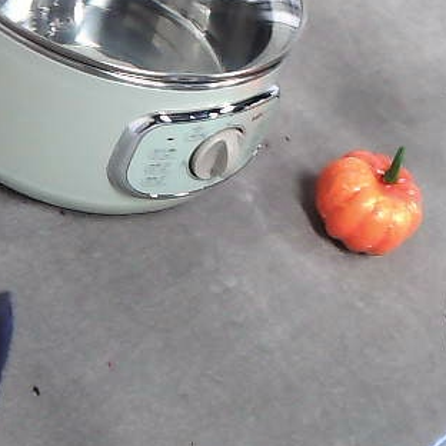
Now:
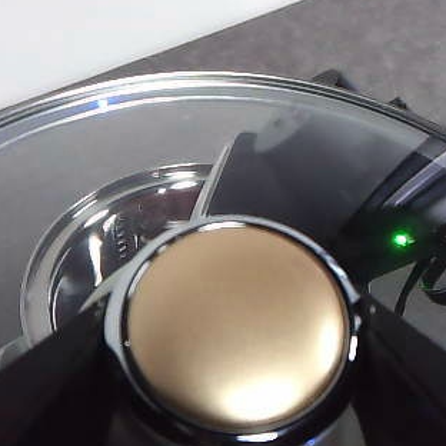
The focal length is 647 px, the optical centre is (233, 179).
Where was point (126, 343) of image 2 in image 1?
moved
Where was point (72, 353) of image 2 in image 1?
on the gripper
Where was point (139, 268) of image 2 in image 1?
moved
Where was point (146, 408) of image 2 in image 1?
moved
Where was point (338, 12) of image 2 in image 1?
out of view
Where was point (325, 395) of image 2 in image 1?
moved
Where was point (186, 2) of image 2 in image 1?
out of view
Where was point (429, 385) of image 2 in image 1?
on the gripper
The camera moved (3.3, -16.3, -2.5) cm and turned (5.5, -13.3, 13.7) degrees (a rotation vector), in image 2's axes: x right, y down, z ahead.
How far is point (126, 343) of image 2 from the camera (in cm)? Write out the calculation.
In image 1: it moved, so can't triangulate
Depth by eye ≈ 10.4 cm
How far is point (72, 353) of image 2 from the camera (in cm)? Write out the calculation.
In image 1: it moves with the camera, so can't triangulate
Depth by eye ≈ 10.1 cm
